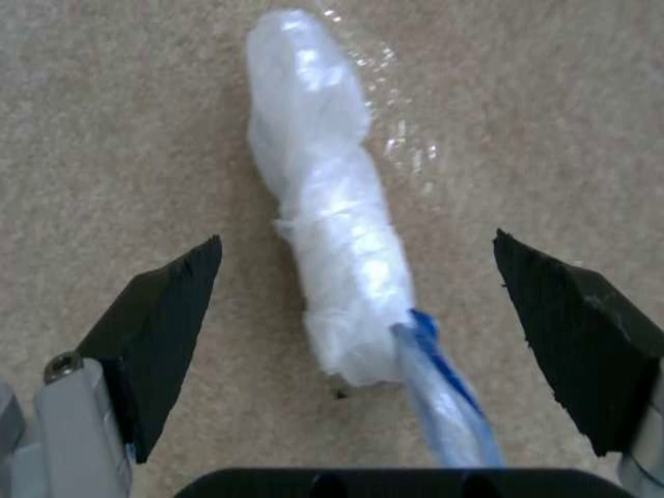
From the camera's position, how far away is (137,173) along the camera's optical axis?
179 millimetres

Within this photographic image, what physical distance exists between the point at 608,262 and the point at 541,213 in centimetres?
5.3

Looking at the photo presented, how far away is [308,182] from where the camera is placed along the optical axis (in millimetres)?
145

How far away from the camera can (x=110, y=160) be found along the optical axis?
177 millimetres

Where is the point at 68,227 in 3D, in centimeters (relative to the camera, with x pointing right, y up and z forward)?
(-13.6, 0.8, 17.3)

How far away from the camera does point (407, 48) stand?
7.99 inches

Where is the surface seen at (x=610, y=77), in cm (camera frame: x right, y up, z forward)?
(18.3, 8.5, 22.3)

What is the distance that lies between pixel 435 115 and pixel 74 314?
21.5 centimetres

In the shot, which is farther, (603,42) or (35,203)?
(603,42)

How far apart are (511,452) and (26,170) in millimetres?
293

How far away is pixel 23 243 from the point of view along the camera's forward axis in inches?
6.64

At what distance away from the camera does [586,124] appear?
0.219 m

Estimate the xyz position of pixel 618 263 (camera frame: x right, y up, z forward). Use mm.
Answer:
(186, -7, 219)

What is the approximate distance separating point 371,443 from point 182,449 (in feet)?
0.335

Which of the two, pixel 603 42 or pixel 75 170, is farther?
pixel 603 42

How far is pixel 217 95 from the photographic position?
0.610 feet

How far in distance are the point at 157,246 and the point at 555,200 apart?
23.9 centimetres

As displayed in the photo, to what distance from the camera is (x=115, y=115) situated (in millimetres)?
178

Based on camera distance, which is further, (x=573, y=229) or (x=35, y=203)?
(x=573, y=229)

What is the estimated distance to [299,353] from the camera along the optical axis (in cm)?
18.9

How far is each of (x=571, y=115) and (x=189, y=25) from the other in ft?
0.779
